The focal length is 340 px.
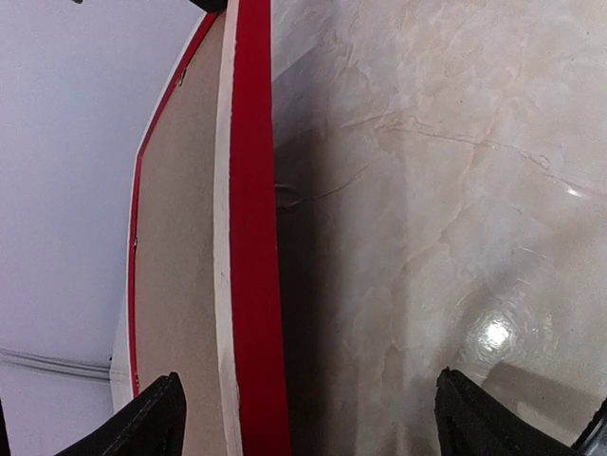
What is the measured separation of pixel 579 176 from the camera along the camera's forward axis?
0.295 ft

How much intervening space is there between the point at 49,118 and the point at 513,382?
75.3cm

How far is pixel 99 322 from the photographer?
68.8cm

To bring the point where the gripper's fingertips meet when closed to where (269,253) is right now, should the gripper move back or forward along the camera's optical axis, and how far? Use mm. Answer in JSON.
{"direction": "forward", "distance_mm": 30}

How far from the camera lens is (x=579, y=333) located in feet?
0.26

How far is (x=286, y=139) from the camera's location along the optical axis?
255 mm

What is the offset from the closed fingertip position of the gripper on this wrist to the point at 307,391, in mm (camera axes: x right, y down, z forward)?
(1, 39, 75)

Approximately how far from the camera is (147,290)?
0.28 metres

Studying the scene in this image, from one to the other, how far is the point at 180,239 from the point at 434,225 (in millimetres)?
150

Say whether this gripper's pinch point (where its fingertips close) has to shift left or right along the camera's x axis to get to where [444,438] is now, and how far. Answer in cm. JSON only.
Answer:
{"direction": "right", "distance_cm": 4.2}

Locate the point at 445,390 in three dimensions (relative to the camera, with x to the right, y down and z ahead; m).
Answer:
(0.042, 0.049, 0.086)

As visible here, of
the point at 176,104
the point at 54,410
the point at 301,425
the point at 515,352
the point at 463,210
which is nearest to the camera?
the point at 515,352

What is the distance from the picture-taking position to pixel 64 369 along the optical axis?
0.65 meters

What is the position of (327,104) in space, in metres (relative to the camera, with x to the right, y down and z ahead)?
(0.016, -0.086, 0.222)

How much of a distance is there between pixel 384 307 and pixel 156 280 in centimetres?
18.8

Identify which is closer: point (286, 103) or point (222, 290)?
point (222, 290)

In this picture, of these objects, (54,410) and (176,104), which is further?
(54,410)

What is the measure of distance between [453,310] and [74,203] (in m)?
0.71

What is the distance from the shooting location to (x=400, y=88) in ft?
0.56

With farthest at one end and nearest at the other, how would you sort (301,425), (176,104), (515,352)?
(176,104) → (301,425) → (515,352)

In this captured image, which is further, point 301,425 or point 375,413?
point 301,425

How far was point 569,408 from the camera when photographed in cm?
7.3

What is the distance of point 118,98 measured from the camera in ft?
1.84

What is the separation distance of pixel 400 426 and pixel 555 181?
0.376 feet

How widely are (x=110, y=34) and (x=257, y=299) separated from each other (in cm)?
66.8

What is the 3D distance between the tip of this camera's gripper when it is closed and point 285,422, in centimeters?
2.6

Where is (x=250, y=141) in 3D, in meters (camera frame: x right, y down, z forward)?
(-0.022, -0.035, 0.131)
